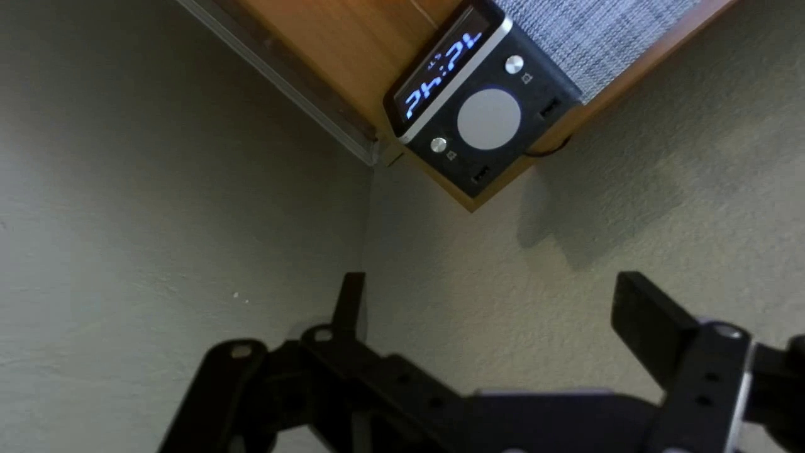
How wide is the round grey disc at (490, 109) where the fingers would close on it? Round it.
I'd say 4cm.
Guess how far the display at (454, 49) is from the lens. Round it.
29cm, roughly.
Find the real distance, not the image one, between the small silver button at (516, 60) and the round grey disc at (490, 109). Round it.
Just about 3cm.
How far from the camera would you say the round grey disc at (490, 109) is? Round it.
Roughly 28cm.
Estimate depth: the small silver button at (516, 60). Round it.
Looks like 27cm.
